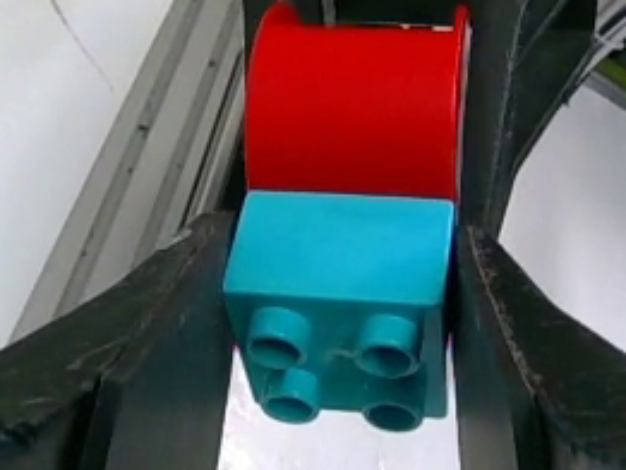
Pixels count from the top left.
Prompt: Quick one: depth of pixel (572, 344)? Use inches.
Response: About 3.7 inches

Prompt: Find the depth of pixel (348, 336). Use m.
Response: About 0.138 metres

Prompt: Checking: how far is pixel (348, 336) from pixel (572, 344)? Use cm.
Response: About 4.9 centimetres

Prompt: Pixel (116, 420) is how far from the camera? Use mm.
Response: About 88 millimetres

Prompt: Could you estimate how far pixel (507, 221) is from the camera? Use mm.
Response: About 752 millimetres

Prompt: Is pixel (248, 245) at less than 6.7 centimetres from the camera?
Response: No

